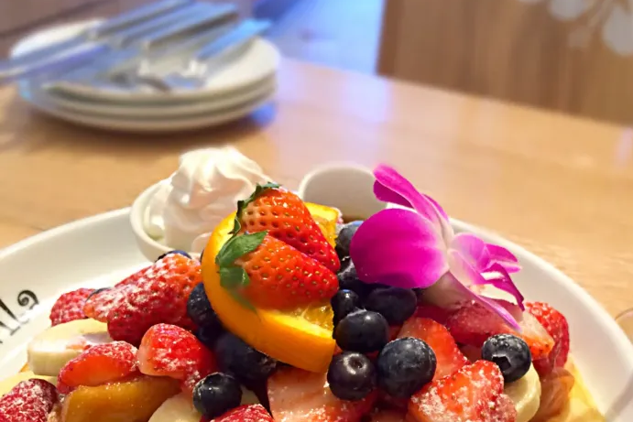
I need to know which is nearer the camera, the orange slice @ (x=271, y=324) or the knife @ (x=132, y=37).
the orange slice
If you measured the white plate @ (x=213, y=88) with a tape, what would you get along its longest side?
14.7 cm
What's the length of the vector from the knife @ (x=132, y=37) to the white plate @ (x=213, y=88)?
5.3 cm
Could you estimate how far the white plate @ (x=213, y=88) is from the camera?
54.0 cm
